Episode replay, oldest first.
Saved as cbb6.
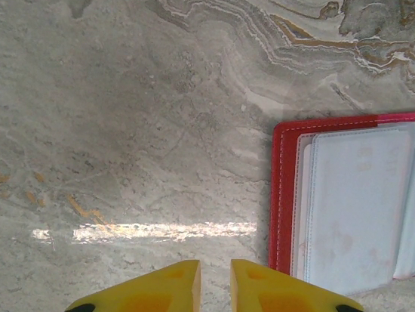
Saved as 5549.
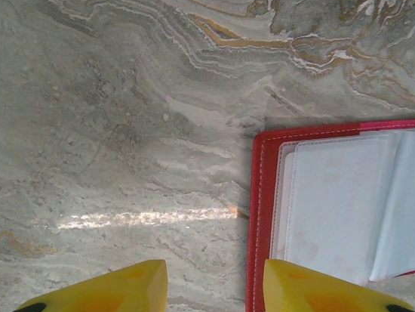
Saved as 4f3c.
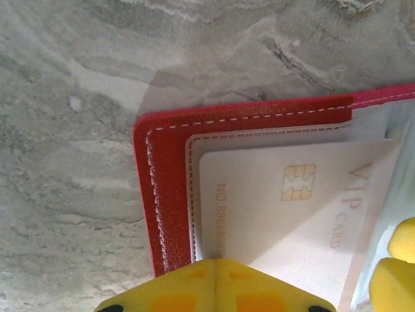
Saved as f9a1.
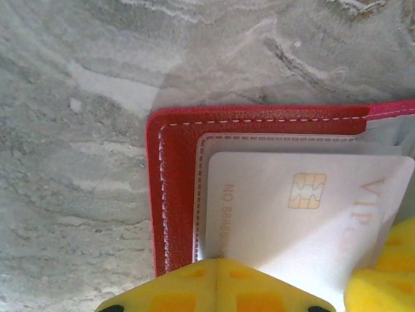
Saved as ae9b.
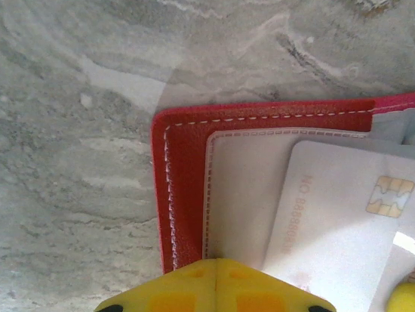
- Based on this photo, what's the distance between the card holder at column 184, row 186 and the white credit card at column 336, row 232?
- 48 mm
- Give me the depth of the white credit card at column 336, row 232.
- 87 mm
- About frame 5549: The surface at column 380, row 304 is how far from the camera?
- 61 mm
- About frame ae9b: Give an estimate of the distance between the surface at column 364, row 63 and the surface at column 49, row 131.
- 80 mm
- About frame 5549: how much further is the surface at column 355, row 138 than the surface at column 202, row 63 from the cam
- 21 mm
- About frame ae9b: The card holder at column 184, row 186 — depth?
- 77 mm
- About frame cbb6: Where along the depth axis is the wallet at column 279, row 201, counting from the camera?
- 140 mm
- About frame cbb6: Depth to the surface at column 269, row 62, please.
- 129 mm
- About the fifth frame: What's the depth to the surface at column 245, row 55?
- 68 mm
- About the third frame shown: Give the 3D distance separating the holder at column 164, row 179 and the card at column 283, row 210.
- 38 mm
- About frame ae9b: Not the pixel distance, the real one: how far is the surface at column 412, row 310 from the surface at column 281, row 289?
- 47 mm
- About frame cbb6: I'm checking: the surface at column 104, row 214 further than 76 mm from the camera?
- yep
